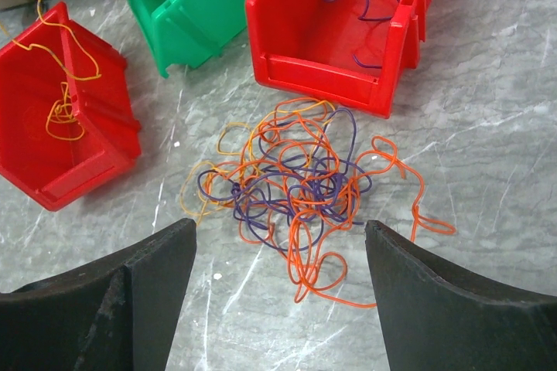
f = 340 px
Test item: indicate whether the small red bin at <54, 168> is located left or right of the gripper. left
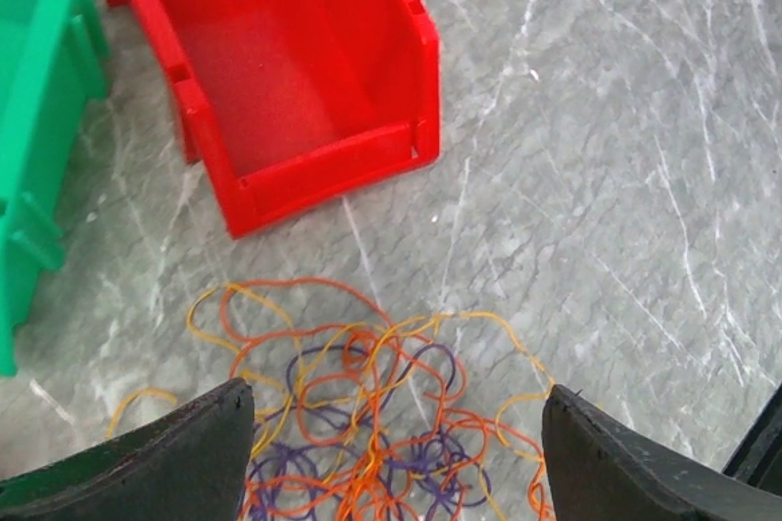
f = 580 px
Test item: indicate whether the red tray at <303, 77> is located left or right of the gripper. left
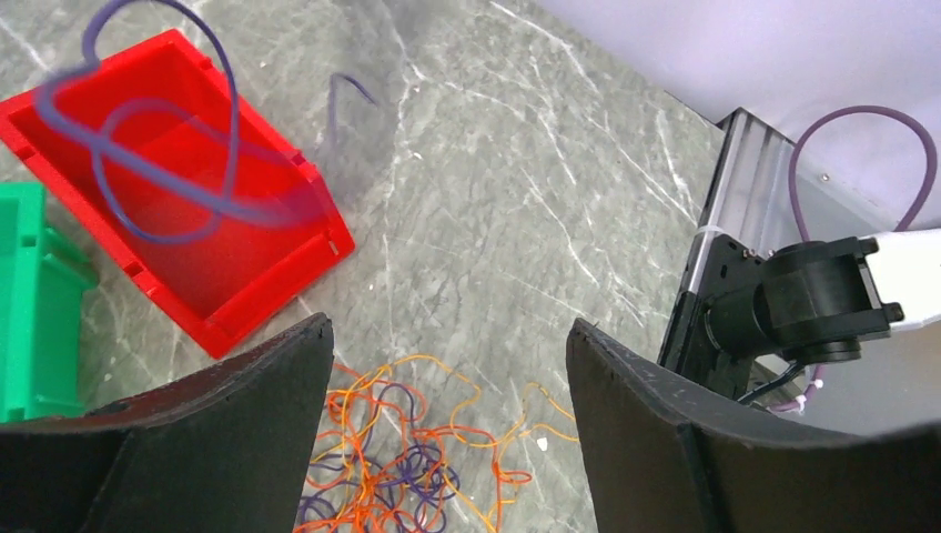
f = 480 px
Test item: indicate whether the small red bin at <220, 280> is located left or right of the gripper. left
